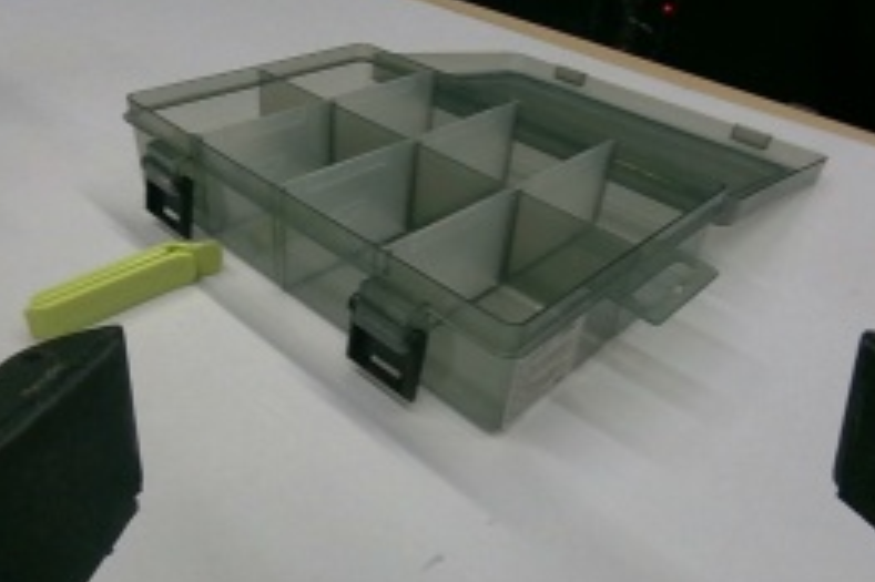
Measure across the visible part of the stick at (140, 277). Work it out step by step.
Actual size ≈ 6.5 cm
Opposite edges: (29, 324), (216, 246)
Size in pixels = sqrt((216 - 29)^2 + (324 - 246)^2) = 203 px
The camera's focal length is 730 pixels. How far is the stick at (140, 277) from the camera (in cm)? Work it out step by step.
Depth = focal length * actual size / size in pixels = 730 * 6.5 / 203 = 23.4 cm
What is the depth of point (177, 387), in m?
0.214
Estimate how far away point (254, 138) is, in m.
0.274
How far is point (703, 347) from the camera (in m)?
0.250
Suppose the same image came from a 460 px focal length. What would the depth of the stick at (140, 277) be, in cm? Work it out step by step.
Depth = focal length * actual size / size in pixels = 460 * 6.5 / 203 = 14.7 cm
